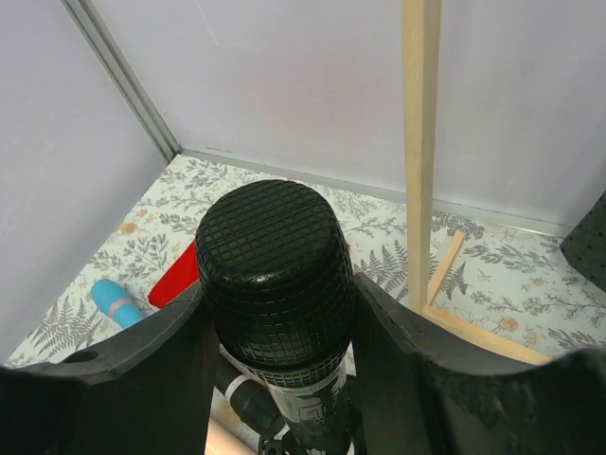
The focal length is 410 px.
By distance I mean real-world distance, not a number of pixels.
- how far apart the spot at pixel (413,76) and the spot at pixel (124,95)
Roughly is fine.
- 650 mm.
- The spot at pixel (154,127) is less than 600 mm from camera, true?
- No.
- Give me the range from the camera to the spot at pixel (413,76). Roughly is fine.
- 225 mm.
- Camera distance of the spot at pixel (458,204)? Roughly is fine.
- 610 mm.
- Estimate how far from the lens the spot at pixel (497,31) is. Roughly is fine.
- 397 mm.
